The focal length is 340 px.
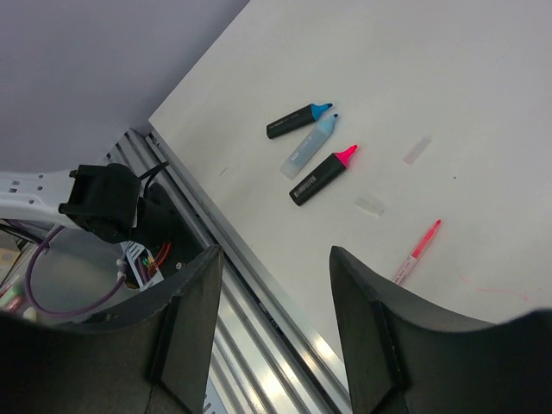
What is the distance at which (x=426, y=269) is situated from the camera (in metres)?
0.315

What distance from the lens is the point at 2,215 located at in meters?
0.404

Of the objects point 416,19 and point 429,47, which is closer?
point 429,47

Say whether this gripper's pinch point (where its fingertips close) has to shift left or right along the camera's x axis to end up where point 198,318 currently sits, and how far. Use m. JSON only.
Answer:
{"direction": "left", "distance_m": 0.023}

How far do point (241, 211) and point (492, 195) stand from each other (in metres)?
0.293

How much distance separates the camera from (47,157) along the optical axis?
0.659m

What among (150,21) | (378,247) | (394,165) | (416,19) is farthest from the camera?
(150,21)

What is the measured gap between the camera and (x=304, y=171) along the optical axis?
43.2 cm

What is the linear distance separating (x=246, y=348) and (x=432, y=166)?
0.284m

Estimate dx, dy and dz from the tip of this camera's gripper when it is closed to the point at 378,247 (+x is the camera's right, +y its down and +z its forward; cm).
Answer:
(10.3, 1.8, 19.7)

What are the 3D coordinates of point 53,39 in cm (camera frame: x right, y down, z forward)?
(-37.9, -28.7, 55.9)

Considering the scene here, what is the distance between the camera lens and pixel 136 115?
708 mm

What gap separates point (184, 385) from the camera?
89 mm

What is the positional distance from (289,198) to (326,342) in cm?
17.6

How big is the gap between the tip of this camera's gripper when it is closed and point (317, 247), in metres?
0.239

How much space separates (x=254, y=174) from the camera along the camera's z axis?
1.561 ft

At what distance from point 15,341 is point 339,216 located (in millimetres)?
359

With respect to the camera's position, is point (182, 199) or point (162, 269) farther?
point (182, 199)

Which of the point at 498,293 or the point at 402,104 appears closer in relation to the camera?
the point at 498,293

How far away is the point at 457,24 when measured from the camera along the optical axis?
40.0 cm

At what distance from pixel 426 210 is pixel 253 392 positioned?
0.858 ft

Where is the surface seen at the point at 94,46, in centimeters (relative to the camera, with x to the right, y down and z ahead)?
(-33.0, -29.4, 59.6)

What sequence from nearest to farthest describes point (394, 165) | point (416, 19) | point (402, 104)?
point (394, 165) → point (402, 104) → point (416, 19)

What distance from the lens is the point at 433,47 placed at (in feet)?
1.328

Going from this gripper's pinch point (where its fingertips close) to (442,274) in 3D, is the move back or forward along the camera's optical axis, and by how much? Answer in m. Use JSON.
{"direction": "forward", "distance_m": 0.158}

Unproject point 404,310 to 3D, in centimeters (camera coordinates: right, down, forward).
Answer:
(3.0, 2.3, 7.9)

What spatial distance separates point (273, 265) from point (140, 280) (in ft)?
0.779
